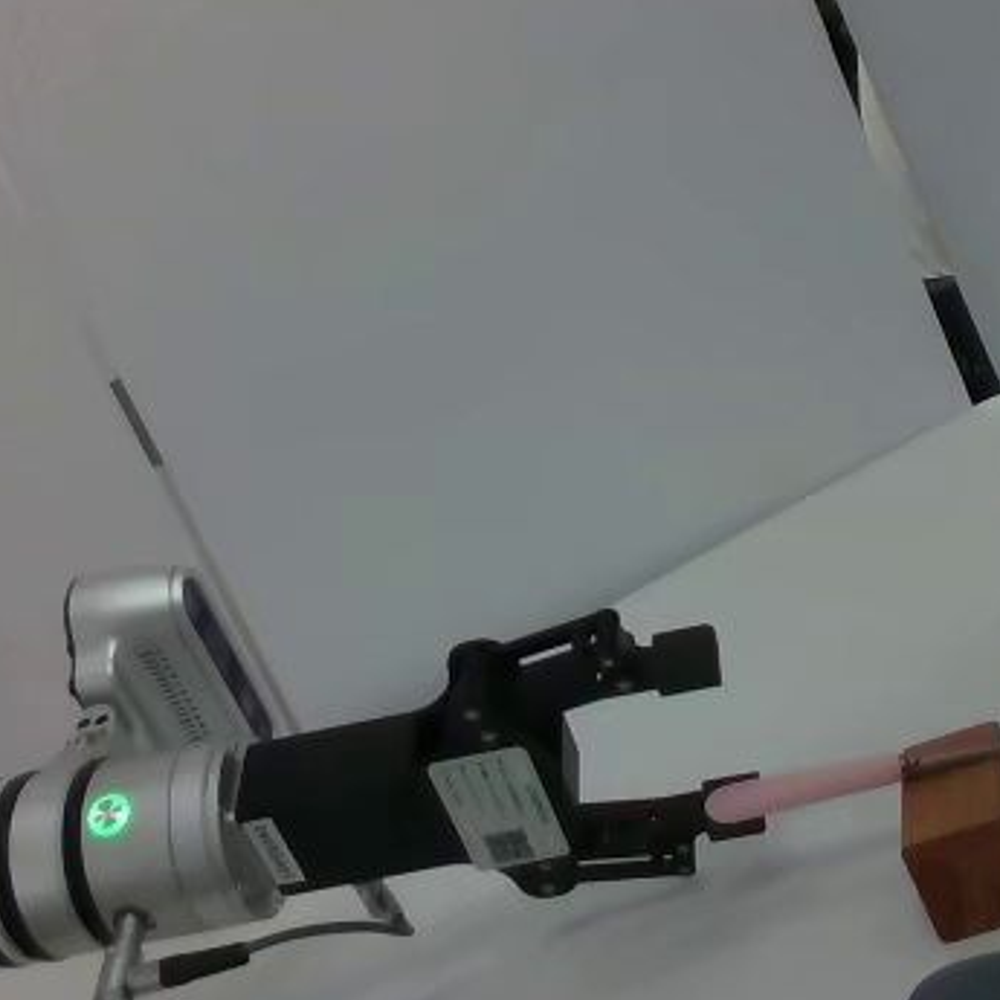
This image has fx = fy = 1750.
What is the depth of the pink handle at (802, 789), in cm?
54.1
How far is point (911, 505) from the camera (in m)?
0.859
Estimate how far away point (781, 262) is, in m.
0.951
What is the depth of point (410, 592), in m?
0.891
